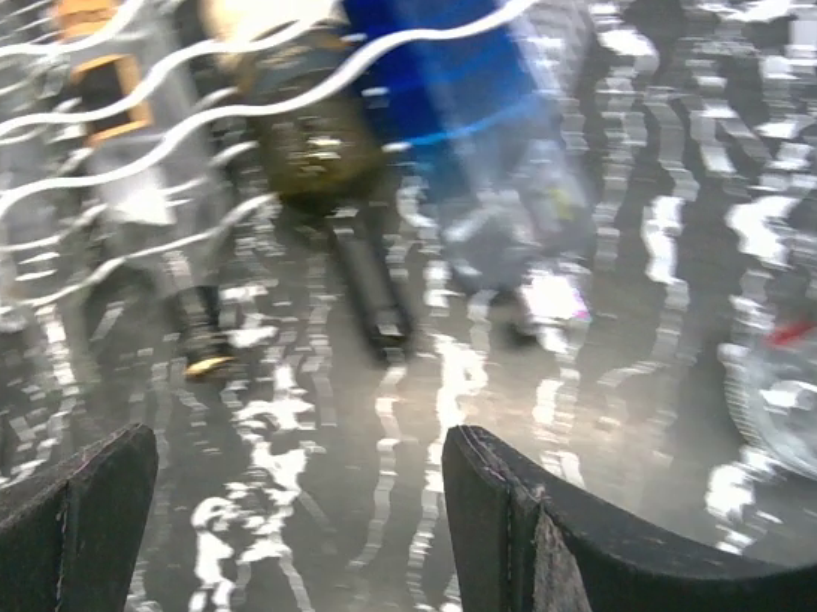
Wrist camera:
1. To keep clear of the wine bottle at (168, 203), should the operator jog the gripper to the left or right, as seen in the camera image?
Right.
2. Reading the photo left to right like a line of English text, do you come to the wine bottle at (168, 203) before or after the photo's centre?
Before.
